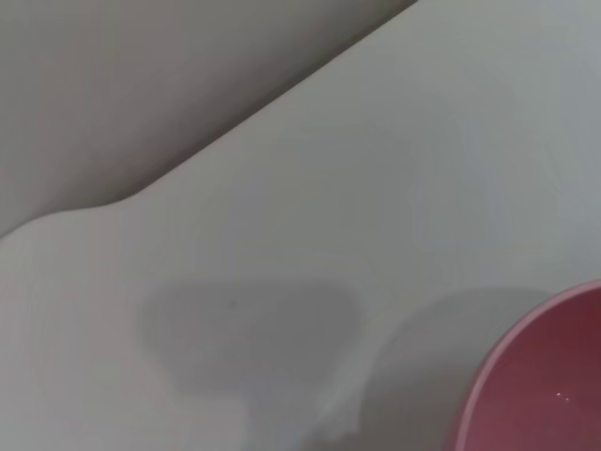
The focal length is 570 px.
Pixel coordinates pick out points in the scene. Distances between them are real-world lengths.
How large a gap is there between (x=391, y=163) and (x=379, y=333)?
0.313 feet

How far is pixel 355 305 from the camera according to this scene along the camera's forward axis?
271 mm

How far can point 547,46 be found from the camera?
341mm

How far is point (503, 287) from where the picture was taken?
0.890 ft

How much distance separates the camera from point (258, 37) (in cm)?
32.9

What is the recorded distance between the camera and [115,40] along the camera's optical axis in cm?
26.7

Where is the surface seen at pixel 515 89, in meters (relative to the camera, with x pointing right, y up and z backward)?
(0.125, 0.078, -0.327)

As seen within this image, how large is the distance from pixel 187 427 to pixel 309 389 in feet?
0.181

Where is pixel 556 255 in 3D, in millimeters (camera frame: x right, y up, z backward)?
(126, -13, -278)

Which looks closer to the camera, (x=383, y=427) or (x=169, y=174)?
(x=383, y=427)

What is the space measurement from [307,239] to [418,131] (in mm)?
90

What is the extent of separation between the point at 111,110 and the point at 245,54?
0.280 ft

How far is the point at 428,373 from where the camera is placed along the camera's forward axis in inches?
10.02

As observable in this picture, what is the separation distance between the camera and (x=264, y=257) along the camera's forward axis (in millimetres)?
286

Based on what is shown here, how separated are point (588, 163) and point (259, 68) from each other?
0.191 meters

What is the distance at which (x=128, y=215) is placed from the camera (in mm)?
303

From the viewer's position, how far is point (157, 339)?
26.9 cm

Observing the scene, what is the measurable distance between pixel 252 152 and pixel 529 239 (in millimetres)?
150

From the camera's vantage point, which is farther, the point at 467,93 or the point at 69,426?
the point at 467,93

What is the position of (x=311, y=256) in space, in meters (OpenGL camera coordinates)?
(0.009, -0.014, -0.285)
